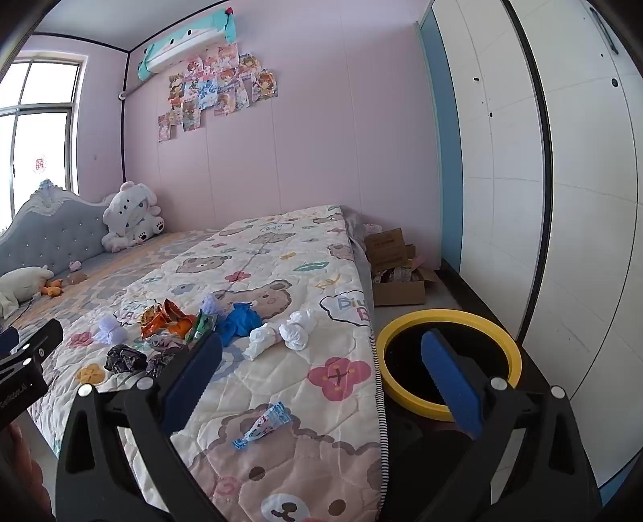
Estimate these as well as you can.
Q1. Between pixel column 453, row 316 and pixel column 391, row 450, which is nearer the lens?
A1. pixel column 391, row 450

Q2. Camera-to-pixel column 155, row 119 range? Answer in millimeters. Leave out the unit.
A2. 1692

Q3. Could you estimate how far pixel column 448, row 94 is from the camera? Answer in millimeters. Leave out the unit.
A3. 1147

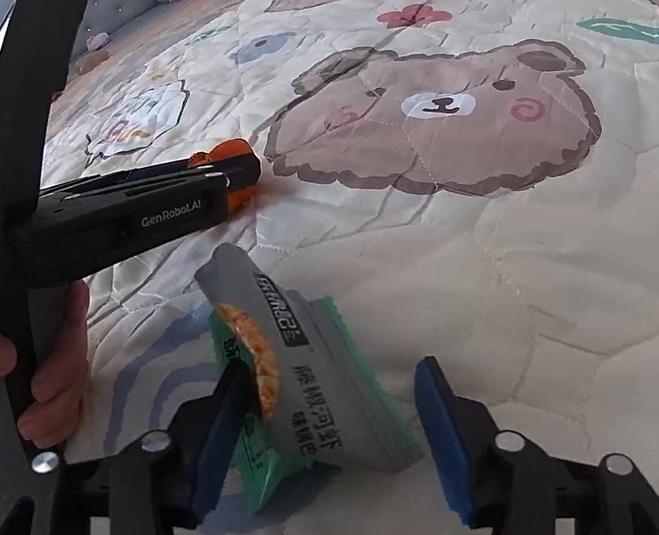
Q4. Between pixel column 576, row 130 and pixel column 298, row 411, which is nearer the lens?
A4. pixel column 298, row 411

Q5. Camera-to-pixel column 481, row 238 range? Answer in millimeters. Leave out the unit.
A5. 155

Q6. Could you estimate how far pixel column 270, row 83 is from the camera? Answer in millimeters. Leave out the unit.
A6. 318

